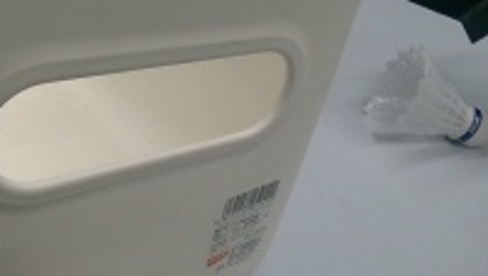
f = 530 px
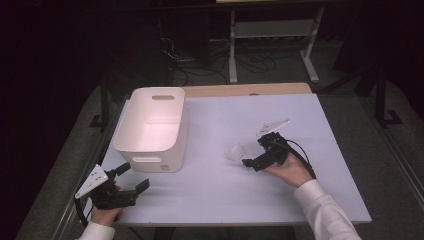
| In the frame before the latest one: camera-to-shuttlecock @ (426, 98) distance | 35.6 cm |
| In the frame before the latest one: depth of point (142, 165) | 14.1 cm |
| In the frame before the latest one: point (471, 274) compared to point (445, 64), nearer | point (471, 274) |
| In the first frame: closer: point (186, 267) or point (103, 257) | point (103, 257) |
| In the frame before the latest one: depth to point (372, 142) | 36.9 cm |
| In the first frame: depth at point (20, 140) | 27.9 cm |
